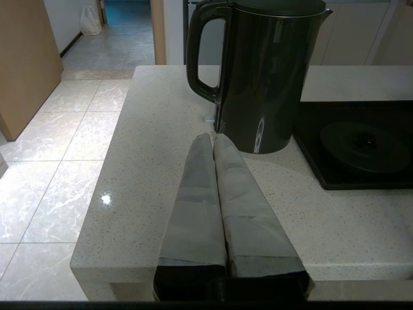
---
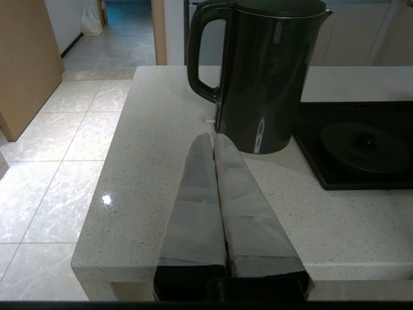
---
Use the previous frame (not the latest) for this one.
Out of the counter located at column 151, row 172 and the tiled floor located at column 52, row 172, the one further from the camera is the tiled floor.
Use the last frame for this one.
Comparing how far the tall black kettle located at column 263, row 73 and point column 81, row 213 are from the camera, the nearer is the tall black kettle located at column 263, row 73.
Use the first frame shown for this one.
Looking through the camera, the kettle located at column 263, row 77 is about 16.0 in away.
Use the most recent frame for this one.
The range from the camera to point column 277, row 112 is 17.5 in.
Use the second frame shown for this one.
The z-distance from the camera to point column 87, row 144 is 75.2 in.
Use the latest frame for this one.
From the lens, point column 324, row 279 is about 13.6 in away.
